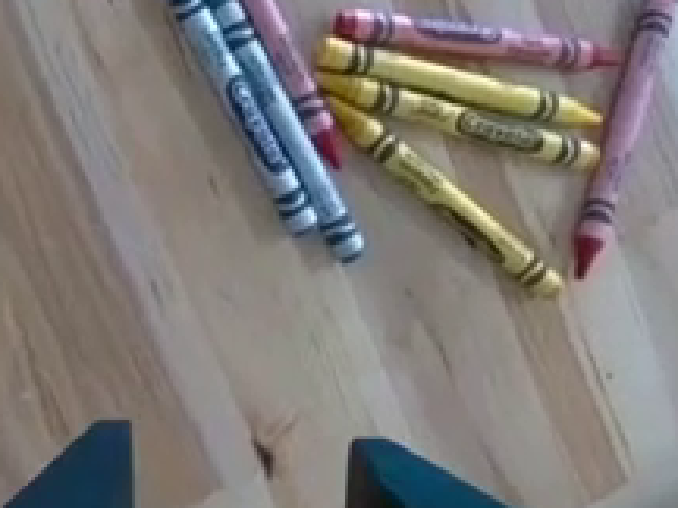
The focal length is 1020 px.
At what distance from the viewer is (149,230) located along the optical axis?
0.902 feet

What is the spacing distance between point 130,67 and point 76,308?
6.7 centimetres

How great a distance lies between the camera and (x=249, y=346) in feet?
0.942

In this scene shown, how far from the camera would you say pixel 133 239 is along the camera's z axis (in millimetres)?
273

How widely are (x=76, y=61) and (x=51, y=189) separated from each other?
3.5 cm

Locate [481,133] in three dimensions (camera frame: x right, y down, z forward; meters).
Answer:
(0.040, -0.035, 0.308)

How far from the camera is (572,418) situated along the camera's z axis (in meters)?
0.330

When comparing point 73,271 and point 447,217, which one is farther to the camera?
point 447,217

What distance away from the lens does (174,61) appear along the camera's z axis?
27.7cm

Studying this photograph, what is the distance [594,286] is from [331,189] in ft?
0.316

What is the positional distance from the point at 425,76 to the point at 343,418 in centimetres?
10.1

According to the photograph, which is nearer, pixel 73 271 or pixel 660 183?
pixel 73 271

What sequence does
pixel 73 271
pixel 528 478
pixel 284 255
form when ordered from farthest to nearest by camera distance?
pixel 528 478
pixel 284 255
pixel 73 271

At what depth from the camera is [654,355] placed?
342 millimetres

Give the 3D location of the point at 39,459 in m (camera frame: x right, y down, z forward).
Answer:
(-0.081, 0.055, 0.263)

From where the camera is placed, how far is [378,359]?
303 millimetres

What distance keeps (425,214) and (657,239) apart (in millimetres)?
82

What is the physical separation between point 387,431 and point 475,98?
0.328ft

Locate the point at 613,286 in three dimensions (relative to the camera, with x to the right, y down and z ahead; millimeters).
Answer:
(84, 11, 335)

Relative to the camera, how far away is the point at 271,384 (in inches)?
11.42

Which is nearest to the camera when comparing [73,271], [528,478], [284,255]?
[73,271]

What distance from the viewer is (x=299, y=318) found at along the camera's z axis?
293 mm

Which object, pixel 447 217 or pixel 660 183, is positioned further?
pixel 660 183
